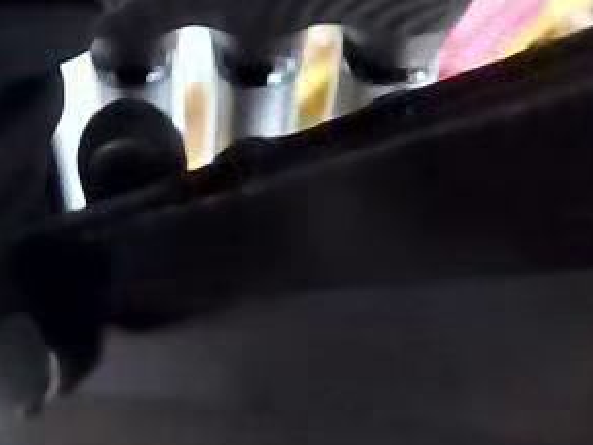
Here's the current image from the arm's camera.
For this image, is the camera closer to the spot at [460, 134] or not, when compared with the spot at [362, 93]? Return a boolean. True
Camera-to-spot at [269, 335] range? Around 3.4 in.
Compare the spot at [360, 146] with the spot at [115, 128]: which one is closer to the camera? Closer: the spot at [360, 146]
